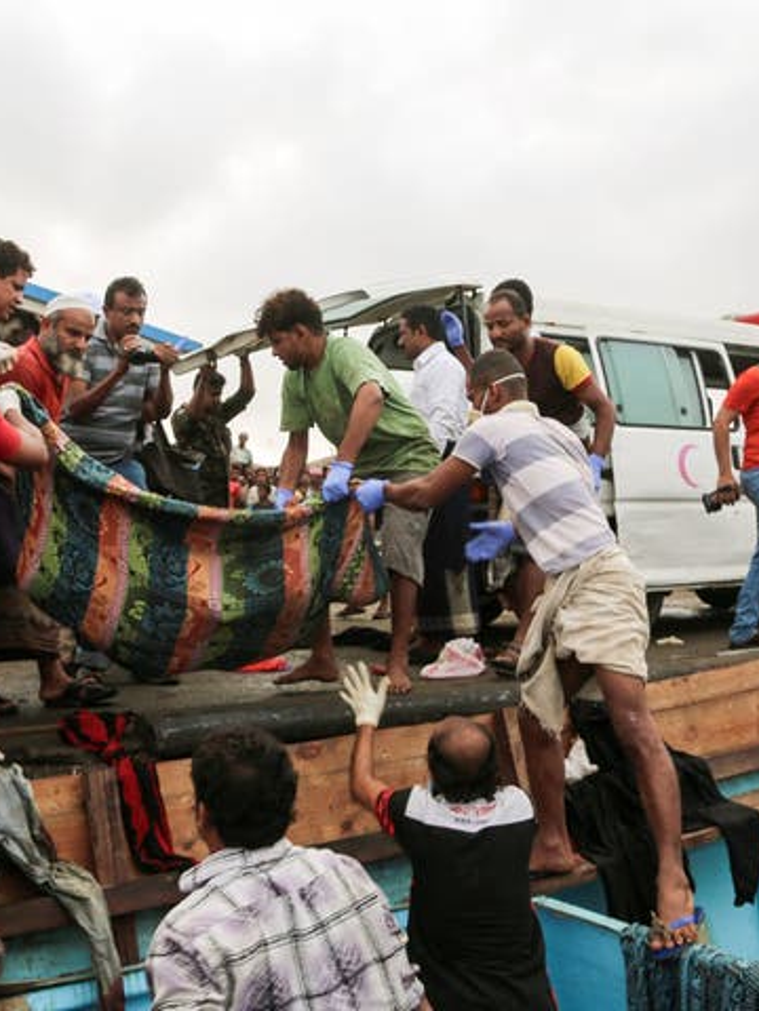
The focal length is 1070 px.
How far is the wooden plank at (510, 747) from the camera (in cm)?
396.9
